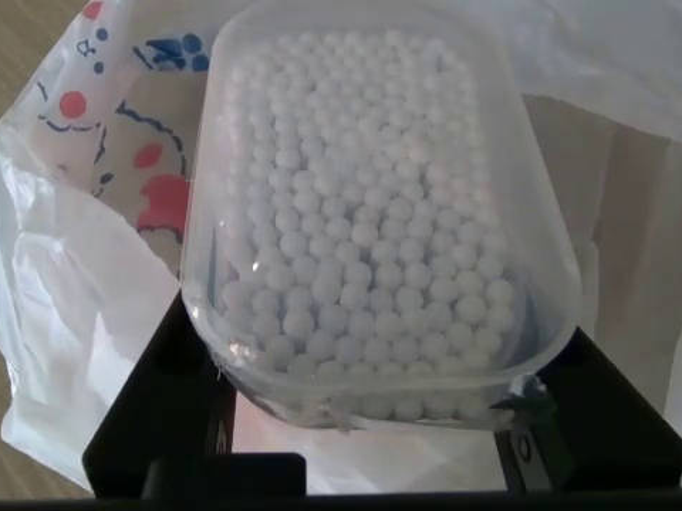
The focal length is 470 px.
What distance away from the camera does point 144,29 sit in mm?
194

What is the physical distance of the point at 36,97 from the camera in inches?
7.13

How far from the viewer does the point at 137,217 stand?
0.22 metres

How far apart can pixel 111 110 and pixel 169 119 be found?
0.098 feet

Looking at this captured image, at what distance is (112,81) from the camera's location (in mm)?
198

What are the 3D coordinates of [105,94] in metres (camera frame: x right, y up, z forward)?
(-0.105, 0.072, 0.198)

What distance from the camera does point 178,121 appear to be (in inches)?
9.07

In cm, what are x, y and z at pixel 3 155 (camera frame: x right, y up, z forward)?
(-13.3, 4.0, 17.2)

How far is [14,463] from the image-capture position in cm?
19.8

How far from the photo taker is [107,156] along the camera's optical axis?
0.22m

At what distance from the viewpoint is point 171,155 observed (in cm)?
23.2
